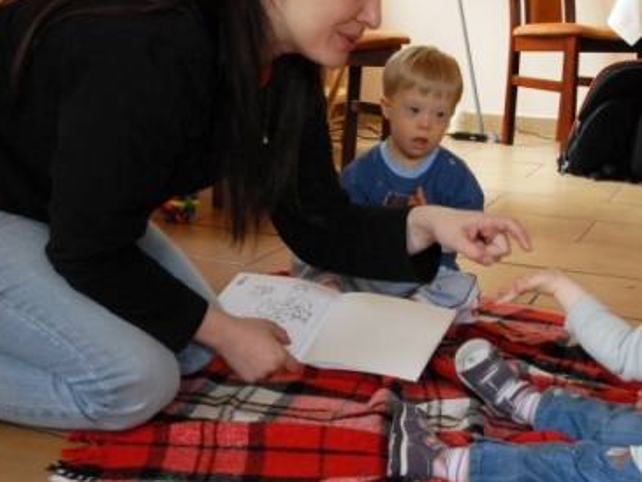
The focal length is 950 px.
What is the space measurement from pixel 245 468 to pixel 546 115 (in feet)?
12.0

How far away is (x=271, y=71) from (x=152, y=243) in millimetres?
364

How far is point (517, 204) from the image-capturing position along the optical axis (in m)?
2.80

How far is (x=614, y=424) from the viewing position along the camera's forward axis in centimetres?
115

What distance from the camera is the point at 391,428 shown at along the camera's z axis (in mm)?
1187

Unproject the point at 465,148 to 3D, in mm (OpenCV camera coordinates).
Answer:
(611, -391, 3987)

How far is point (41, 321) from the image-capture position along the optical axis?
3.75 ft

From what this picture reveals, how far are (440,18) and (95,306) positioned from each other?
369cm

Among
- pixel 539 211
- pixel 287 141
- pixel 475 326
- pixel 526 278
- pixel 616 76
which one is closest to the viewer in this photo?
pixel 526 278

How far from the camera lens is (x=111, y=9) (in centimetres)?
104

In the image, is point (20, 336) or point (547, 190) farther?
point (547, 190)

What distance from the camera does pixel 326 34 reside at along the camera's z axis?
1.11 m

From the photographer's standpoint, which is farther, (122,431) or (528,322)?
(528,322)

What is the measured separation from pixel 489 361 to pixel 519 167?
2.32 metres

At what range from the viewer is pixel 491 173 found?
11.0 feet

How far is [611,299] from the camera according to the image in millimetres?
1853

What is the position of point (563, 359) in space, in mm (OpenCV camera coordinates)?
(379, 185, 1481)

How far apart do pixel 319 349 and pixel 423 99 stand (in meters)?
0.66

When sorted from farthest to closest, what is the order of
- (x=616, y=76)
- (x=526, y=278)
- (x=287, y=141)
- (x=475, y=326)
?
(x=616, y=76) → (x=475, y=326) → (x=287, y=141) → (x=526, y=278)

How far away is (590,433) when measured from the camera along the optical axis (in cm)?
117

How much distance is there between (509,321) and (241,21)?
2.76 ft

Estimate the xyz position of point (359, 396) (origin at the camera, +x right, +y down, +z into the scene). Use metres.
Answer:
(0.05, 0.21, 1.31)

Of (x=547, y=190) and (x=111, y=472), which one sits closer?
(x=111, y=472)
